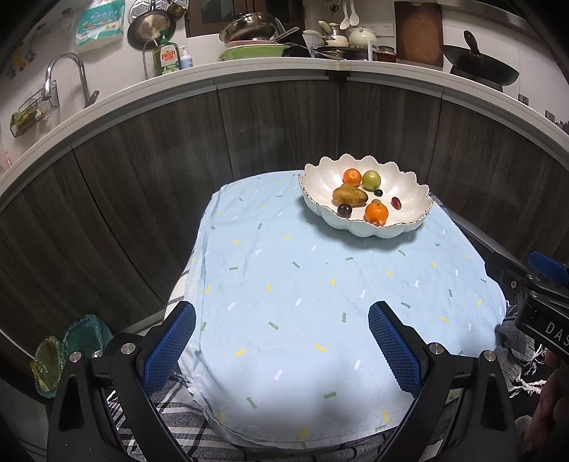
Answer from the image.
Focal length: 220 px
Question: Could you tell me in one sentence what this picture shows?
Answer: A scalloped bowl of fruit sits on a light blue cloth in front of a curved kitchen counter with dark wood panels, with black and blue grippers in the foreground.

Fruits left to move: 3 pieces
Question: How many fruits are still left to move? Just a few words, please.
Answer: 3 pieces

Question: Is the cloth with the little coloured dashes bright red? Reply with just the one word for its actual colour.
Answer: Blue

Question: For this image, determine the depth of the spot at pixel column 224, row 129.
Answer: It's roughly 52.5 centimeters from the lens.

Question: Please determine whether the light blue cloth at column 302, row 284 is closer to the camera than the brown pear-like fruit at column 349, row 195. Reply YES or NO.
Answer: YES.

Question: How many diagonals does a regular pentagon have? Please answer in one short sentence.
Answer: A regular pentagon has five diagonals.

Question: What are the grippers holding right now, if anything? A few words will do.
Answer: Nothing, they are empty.

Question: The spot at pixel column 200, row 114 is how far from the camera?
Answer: Close to 46.5 centimeters.

